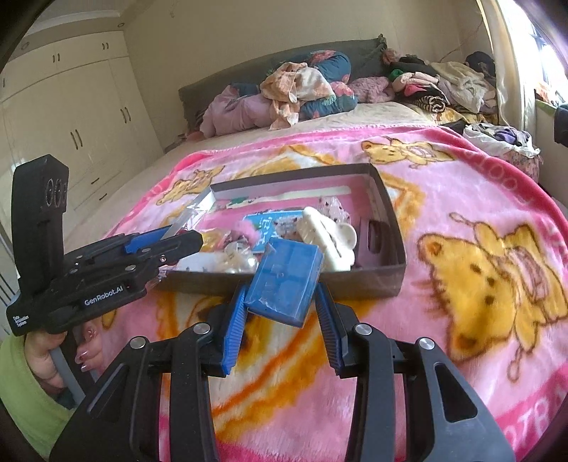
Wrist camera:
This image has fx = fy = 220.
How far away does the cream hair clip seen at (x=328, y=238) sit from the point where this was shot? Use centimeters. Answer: 18.6 cm
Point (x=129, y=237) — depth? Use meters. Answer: 0.167 m
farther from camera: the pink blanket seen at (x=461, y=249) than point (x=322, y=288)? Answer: Yes
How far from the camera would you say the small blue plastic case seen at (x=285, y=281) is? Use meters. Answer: 0.108 m
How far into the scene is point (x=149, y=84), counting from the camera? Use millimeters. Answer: 1946 mm
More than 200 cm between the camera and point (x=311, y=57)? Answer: No
